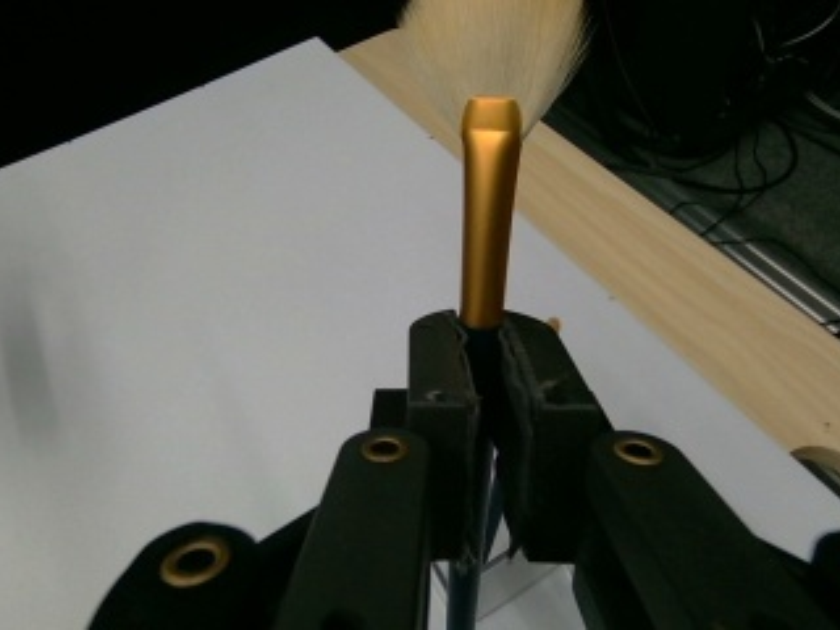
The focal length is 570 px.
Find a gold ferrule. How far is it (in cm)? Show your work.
Pixel: (492, 116)
Edge pixels: (489, 327), (492, 98)
Apparent size = sqrt((492 - 489)^2 + (327 - 98)^2) = 229 px
Actual size: about 3.7 cm
Distance from the camera = focal length * actual size / apparent size = 570 * 3.7 / 229 = 9.2 cm
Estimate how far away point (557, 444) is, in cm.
7.5
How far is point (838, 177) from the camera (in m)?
1.35
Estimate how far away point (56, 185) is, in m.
0.47
